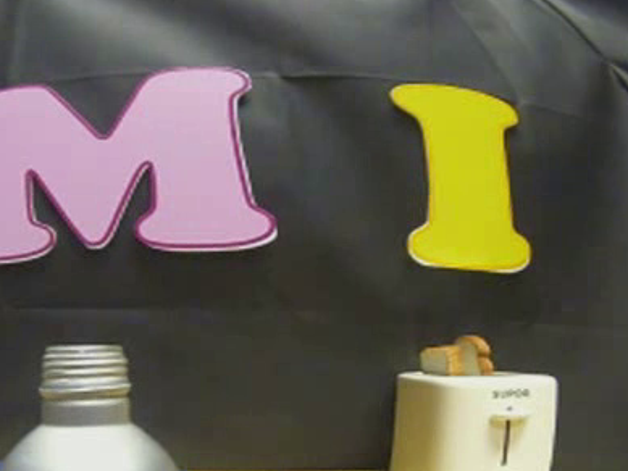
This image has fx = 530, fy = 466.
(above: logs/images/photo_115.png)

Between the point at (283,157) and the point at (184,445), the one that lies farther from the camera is the point at (283,157).
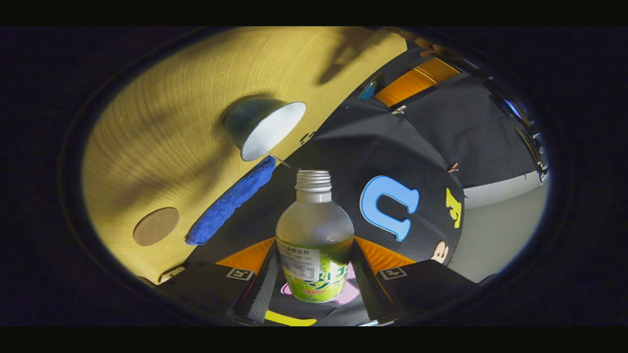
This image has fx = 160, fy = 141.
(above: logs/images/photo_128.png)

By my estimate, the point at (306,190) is 12cm from the camera.
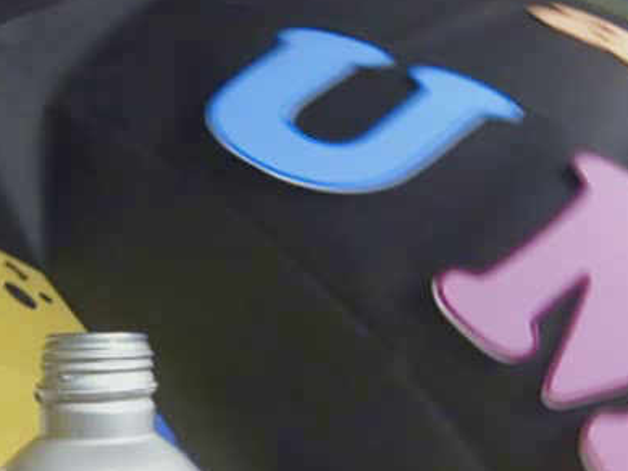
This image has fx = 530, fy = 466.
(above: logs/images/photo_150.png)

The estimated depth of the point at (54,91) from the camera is 74cm.
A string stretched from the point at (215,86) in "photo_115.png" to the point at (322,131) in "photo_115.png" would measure 14cm.
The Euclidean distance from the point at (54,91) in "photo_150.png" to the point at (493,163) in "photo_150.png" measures 62cm.
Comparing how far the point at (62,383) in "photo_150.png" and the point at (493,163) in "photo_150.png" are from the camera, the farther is the point at (493,163) in "photo_150.png".
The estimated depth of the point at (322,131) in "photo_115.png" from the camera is 64cm.
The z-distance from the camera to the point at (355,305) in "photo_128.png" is 40cm.
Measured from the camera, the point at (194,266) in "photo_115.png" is 58cm away.
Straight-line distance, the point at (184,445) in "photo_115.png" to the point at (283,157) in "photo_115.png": 39cm.
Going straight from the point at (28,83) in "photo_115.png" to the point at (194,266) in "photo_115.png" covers 36cm.
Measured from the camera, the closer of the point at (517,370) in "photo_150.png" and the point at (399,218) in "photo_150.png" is the point at (517,370) in "photo_150.png".
